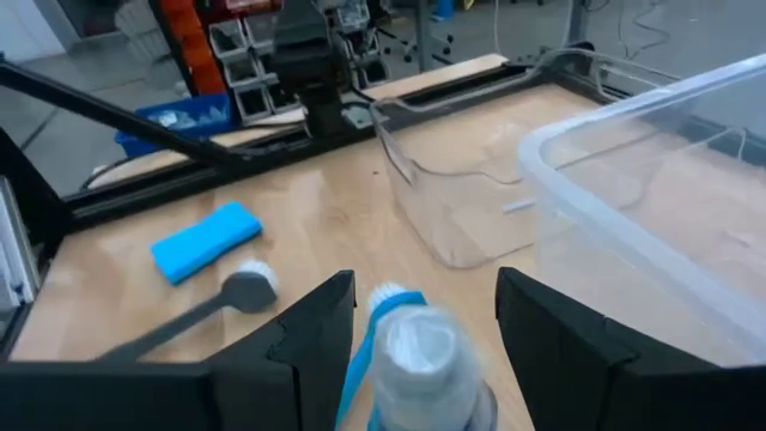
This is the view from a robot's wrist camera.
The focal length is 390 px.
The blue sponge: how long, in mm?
Best guess, 103mm.
